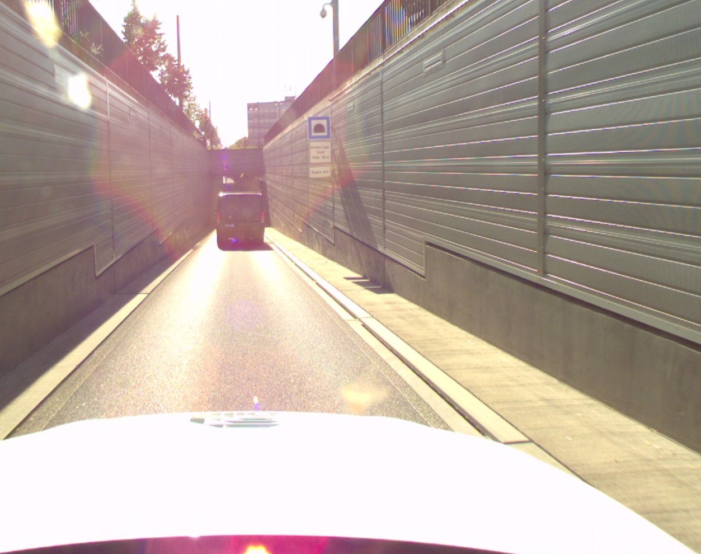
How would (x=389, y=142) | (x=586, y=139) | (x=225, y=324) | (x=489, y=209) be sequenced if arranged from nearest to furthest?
(x=586, y=139) < (x=489, y=209) < (x=225, y=324) < (x=389, y=142)

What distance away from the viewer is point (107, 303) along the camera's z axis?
8217 millimetres

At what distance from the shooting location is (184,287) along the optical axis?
1041 cm

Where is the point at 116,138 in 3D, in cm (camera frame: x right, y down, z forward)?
(-437, -251, 925)

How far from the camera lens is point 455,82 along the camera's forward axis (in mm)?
6622

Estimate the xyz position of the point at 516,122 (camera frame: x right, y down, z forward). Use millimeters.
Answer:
(1491, -1452, 5454)

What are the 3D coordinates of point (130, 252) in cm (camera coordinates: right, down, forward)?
(-461, -47, 1068)

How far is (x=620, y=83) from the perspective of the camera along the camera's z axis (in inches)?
162

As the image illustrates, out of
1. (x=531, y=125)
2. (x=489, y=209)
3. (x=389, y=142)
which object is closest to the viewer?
(x=531, y=125)

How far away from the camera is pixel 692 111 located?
3.56 m

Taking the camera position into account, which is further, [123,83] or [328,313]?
[123,83]

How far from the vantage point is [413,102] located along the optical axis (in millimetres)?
8016

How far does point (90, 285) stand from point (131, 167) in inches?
167

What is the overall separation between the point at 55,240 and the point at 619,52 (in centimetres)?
573

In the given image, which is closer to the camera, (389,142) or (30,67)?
(30,67)

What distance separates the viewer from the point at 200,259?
15.7 metres

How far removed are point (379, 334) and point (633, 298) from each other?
3.13 m

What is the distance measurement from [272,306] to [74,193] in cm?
350

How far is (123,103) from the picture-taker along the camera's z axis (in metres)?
9.94

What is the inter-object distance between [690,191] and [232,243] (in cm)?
2131

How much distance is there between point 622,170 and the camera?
4.18 m

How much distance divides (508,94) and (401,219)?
146 inches

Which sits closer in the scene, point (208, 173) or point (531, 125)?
point (531, 125)
